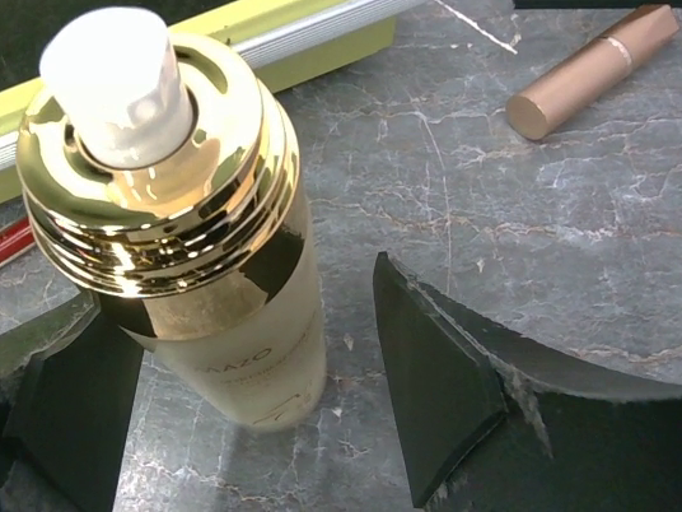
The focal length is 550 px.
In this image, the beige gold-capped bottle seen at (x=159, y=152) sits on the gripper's left.
